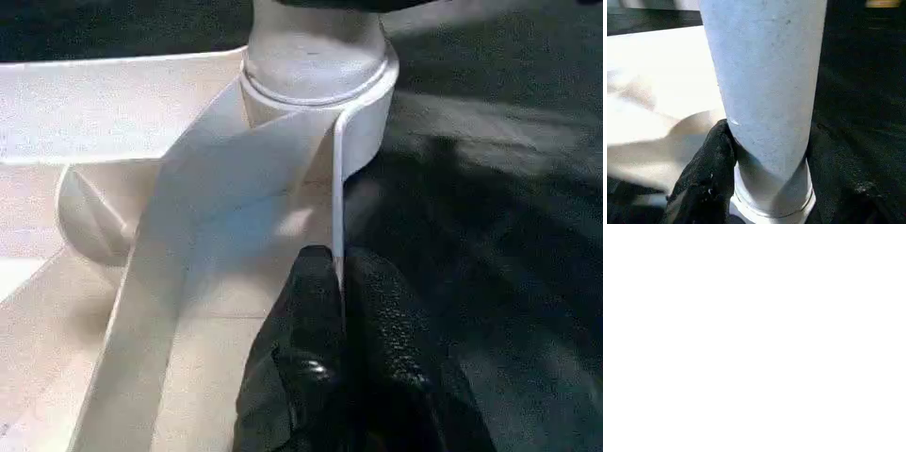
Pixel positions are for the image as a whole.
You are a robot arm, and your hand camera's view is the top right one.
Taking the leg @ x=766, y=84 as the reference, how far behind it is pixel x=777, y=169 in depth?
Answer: Around 2.5 centimeters deeper.
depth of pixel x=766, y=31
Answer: About 5.1 centimeters from the camera.
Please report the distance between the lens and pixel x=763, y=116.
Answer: It's roughly 6.7 centimeters from the lens.
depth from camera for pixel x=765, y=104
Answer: That's 6.4 centimeters.
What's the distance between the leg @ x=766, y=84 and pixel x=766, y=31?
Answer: About 1.6 centimeters, straight-line.
